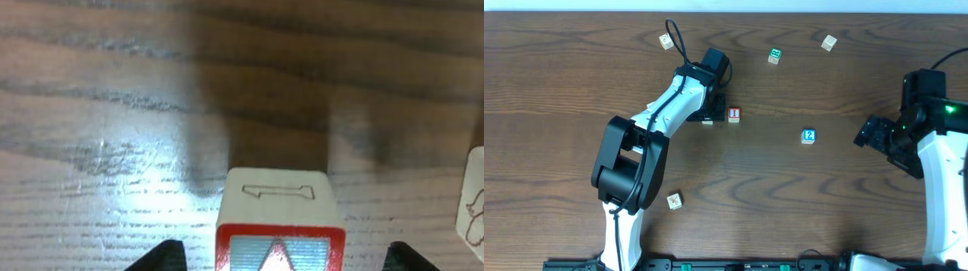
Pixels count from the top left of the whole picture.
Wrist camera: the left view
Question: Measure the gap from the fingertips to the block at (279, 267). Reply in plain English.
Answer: The block at (279, 267) is located 0.010 meters from the end effector's fingertips.

